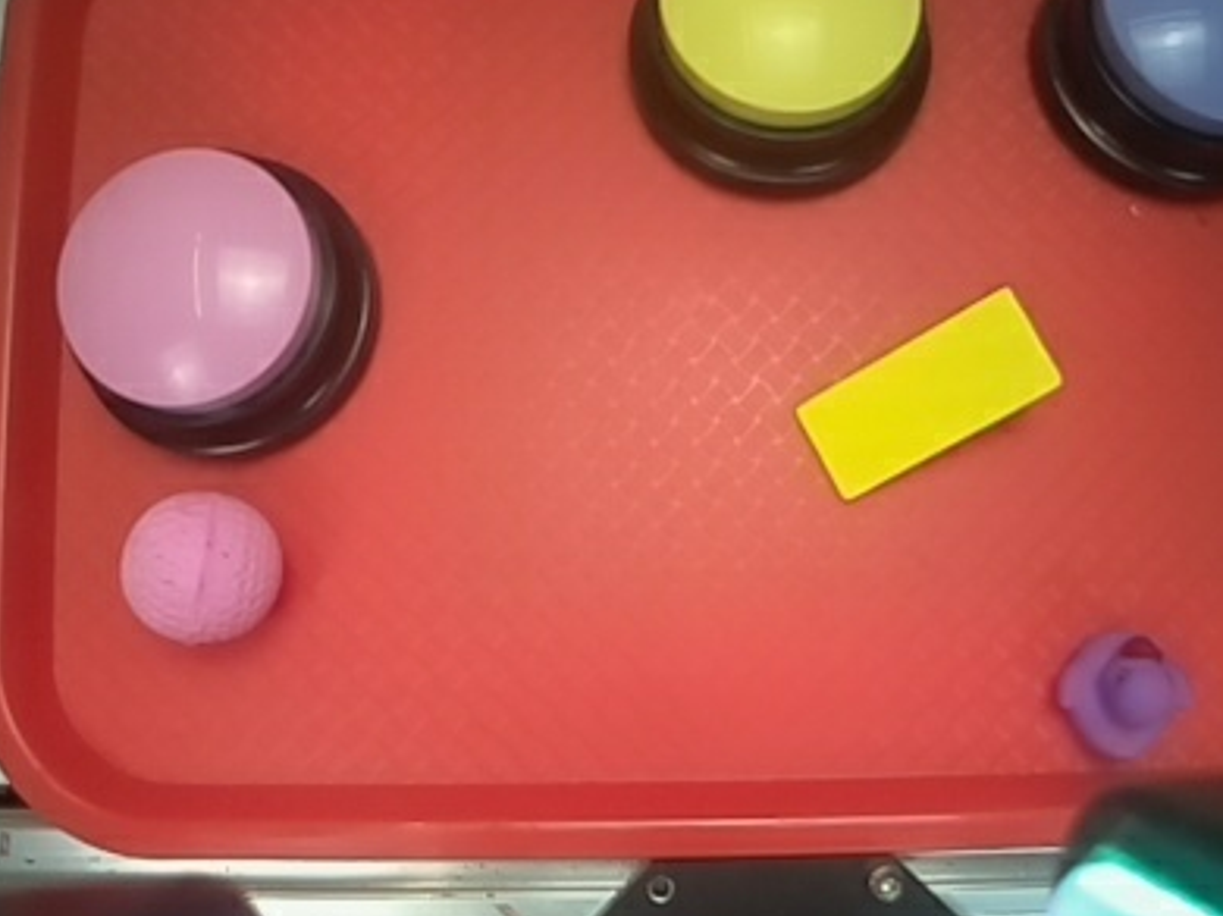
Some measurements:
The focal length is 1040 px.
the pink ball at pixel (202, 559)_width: 4.0 centimeters
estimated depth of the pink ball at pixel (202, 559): 26.8 centimeters
